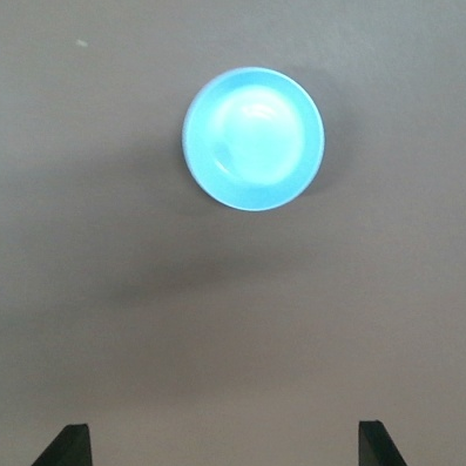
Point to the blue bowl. (252, 139)
